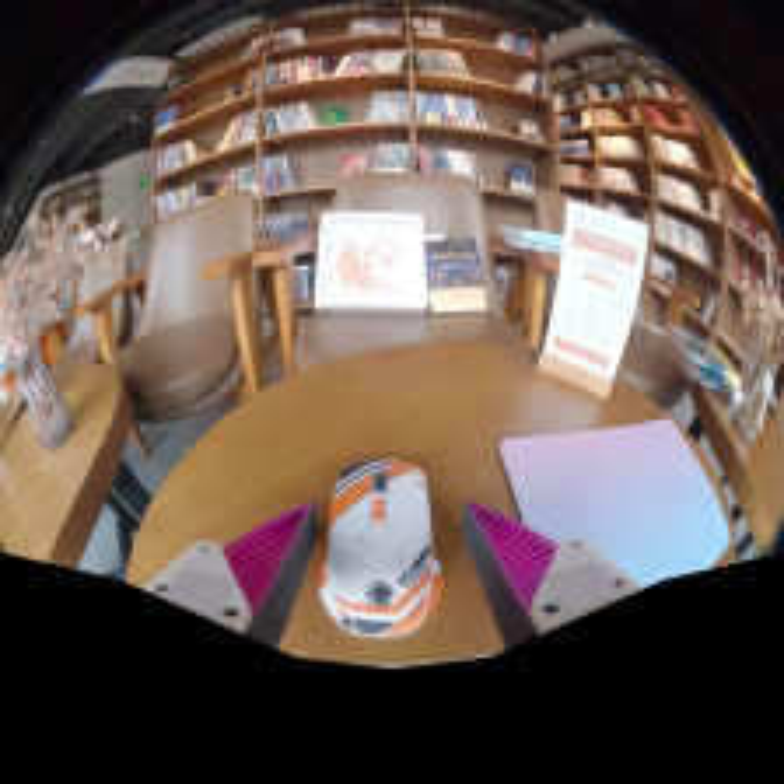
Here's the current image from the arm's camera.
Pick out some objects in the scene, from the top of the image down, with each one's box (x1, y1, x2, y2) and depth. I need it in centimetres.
dark blue book: [508, 161, 536, 196]; 136.7 cm
brown leather chair: [294, 172, 522, 368]; 76.4 cm
brown leather chair: [77, 189, 262, 424]; 64.1 cm
white sign stand: [539, 203, 651, 399]; 24.6 cm
white framed picture: [315, 210, 427, 312]; 74.8 cm
dark blue book: [427, 238, 486, 312]; 74.9 cm
white orange computer mouse: [318, 458, 444, 637]; 13.1 cm

